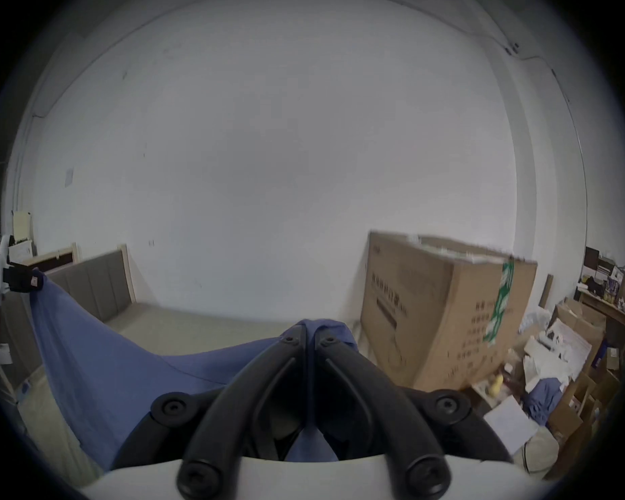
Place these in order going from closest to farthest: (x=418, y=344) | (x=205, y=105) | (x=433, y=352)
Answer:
(x=433, y=352), (x=418, y=344), (x=205, y=105)

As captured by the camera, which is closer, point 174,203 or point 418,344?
point 418,344

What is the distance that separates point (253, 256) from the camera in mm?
957

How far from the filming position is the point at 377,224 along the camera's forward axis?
37.72 inches

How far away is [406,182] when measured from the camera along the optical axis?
3.002 ft

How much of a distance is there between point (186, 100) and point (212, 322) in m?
1.312

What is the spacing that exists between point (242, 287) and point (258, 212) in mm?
411

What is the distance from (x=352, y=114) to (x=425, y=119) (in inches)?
18.04

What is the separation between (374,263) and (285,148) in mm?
715

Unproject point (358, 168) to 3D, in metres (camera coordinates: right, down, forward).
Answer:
(0.235, -0.409, 0.894)

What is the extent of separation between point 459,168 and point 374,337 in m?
1.105

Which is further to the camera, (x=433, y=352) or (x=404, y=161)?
(x=404, y=161)

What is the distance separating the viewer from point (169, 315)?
0.869 meters

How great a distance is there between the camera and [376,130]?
0.850 m

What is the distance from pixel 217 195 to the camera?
886mm

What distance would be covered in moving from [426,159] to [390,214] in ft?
1.313

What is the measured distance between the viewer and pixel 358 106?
817 millimetres

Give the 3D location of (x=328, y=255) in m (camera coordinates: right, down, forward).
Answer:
(0.082, 0.030, 0.979)

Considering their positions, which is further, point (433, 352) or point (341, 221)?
point (341, 221)

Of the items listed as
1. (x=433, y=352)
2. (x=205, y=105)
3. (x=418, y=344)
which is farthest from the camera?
(x=205, y=105)

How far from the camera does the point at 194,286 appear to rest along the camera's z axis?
3.165 ft

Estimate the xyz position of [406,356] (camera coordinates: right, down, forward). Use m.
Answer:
(0.303, 0.343, 0.510)

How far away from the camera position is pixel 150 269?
0.928 meters
